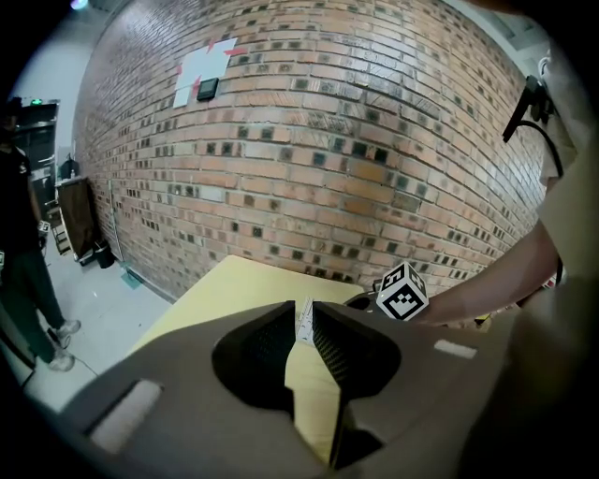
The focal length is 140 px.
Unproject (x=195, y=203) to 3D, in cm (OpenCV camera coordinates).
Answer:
(-47.1, -14.3, 52.9)

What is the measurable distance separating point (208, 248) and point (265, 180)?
0.44m

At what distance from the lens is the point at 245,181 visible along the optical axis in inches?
18.55

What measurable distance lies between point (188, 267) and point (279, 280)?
0.60 meters

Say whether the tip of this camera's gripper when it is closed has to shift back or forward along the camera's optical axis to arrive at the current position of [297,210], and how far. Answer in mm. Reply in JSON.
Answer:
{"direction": "forward", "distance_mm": 382}

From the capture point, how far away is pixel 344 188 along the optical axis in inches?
17.49

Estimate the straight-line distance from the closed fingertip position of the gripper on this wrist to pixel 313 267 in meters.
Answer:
0.48

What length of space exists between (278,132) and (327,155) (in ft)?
0.58

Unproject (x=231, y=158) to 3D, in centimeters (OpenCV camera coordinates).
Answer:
(-25.4, -28.0, 44.3)

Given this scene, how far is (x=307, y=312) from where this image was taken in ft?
1.06

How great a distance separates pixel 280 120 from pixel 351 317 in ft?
1.74

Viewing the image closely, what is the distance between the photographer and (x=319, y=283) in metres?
0.55

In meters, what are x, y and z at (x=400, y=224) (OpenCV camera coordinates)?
(0.366, -0.044, 0.464)

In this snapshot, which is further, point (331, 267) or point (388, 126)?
point (331, 267)

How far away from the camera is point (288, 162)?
432 mm

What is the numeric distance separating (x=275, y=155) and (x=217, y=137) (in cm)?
24.5

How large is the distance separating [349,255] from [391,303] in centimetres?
34.9

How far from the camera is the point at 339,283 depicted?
572 mm

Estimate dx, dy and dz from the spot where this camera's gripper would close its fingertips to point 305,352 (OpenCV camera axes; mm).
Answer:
(1, 235, 180)

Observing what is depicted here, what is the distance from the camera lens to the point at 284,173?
1.472 feet

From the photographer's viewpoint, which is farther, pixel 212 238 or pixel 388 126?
pixel 212 238

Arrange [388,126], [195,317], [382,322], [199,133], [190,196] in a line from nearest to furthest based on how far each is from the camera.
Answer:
[382,322] < [195,317] < [388,126] < [199,133] < [190,196]

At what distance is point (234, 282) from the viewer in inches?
18.08

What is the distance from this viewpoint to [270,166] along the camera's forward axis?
44.3cm

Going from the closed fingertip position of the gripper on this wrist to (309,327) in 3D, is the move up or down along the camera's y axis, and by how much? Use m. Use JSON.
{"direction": "down", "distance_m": 0.182}

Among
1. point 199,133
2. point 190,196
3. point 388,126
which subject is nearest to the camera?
point 388,126
